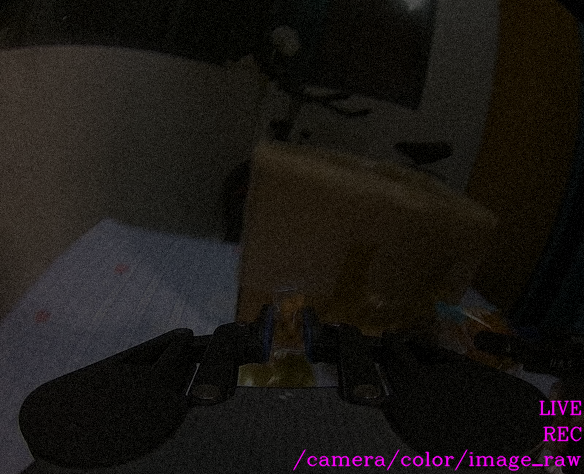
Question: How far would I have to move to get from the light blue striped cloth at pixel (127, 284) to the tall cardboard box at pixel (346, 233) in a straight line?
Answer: roughly 0.331 m

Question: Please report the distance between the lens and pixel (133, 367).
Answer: roughly 0.063 m

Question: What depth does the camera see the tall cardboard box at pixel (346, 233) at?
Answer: roughly 0.258 m

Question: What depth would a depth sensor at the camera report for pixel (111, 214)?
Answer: roughly 0.950 m

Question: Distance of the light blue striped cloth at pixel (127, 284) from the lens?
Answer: roughly 0.370 m

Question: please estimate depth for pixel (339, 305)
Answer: roughly 0.298 m

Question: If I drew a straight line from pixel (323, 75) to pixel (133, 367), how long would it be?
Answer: roughly 1.711 m

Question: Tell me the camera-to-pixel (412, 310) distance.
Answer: roughly 0.309 m

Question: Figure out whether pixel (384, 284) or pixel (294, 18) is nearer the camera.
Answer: pixel (384, 284)

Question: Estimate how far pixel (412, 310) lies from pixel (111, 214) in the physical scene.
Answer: roughly 1.102 m

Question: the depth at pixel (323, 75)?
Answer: roughly 1.400 m

